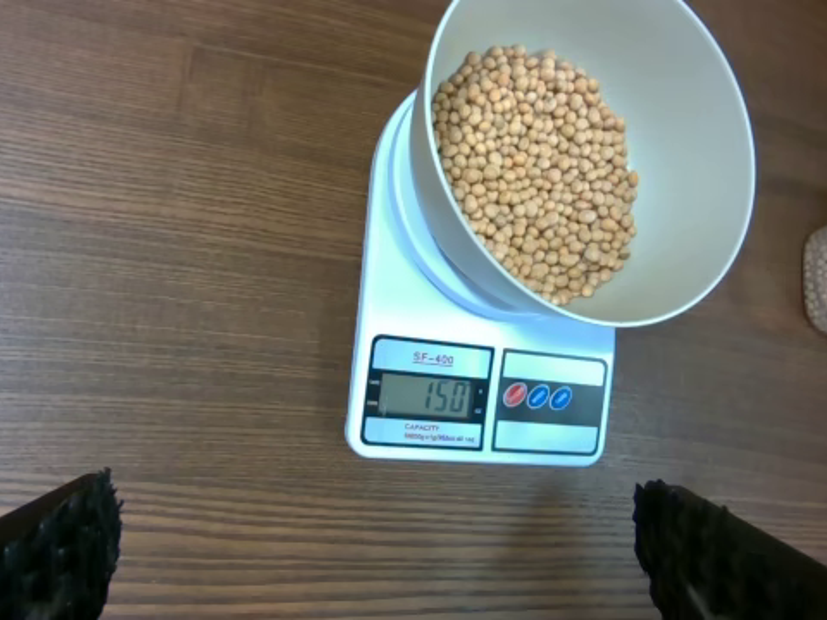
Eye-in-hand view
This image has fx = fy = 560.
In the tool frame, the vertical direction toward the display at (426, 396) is down.
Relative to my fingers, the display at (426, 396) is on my right.
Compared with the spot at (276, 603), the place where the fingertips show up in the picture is higher.
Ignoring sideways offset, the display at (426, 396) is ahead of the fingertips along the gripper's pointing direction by 168 millimeters.
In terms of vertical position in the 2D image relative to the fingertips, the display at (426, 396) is further up.
